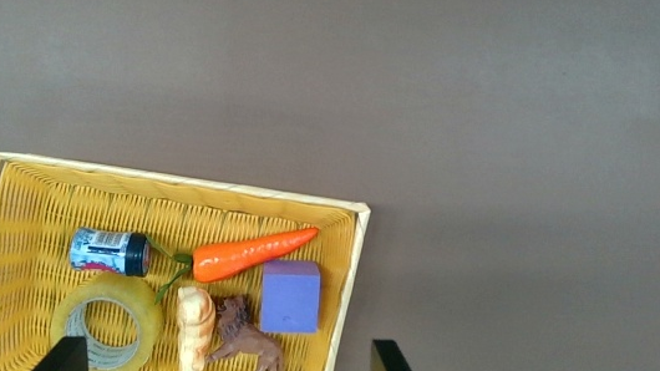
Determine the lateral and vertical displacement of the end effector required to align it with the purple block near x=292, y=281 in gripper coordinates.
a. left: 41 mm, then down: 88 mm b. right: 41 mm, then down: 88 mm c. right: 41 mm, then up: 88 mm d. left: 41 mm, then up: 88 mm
b. right: 41 mm, then down: 88 mm
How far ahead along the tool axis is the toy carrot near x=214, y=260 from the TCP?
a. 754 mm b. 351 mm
b. 351 mm
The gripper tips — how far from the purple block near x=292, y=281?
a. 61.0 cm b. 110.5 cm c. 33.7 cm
c. 33.7 cm
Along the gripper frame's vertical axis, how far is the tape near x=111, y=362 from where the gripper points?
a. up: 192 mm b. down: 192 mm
b. down: 192 mm
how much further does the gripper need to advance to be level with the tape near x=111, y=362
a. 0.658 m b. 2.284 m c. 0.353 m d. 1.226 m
c. 0.353 m
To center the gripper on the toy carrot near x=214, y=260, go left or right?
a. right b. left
b. left
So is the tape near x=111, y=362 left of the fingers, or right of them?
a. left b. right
a. left
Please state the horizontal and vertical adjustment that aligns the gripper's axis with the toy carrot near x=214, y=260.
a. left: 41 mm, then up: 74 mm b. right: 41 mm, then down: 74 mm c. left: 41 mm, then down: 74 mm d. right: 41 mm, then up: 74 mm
c. left: 41 mm, then down: 74 mm
